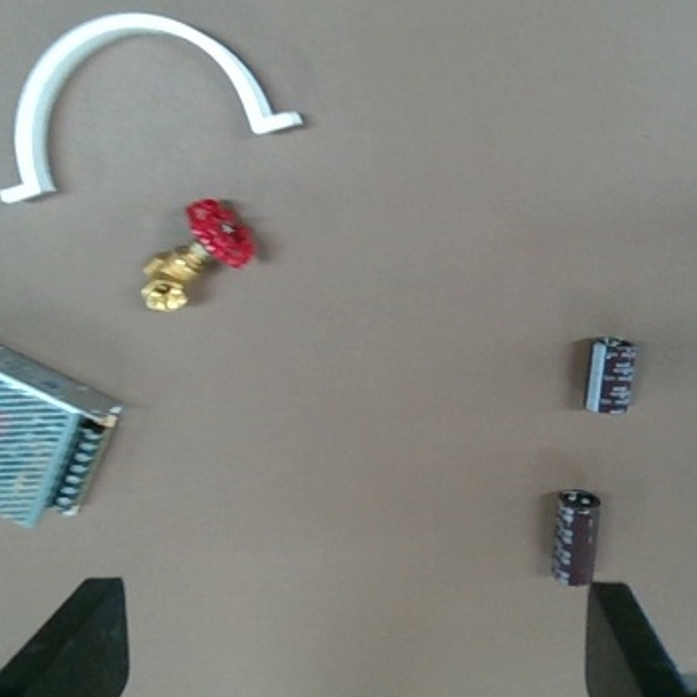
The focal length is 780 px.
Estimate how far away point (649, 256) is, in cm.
52.7
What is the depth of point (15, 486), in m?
0.543
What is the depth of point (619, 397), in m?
0.519
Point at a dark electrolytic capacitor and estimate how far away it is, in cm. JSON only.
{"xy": [575, 506], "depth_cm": 54.1}
